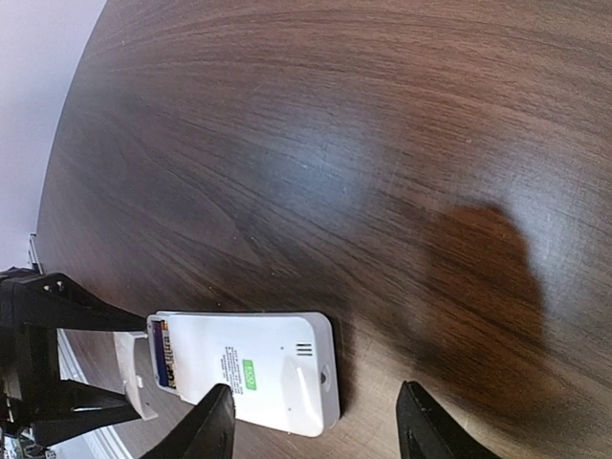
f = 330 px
Who is nearer to the camera, the dark battery at 163,354 or the point at 366,16?
Answer: the point at 366,16
depth of the point at 322,294
Give it in centimeters. Round it.
Answer: 14 centimeters
What's the extra depth of the point at 165,235 beyond the point at 261,175, in centimeters? Round it.
Answer: 4 centimeters
Depth of the point at 163,307 from the viewer, in centimeters? Round it.
Answer: 21 centimeters
Which sits further from the lens, the point at 228,117 or the point at 32,223?
Answer: the point at 32,223
Taking depth into account, what's the distance between the point at 32,223 and the dark battery at 163,354, in centimeters? Round it.
Answer: 63 centimeters
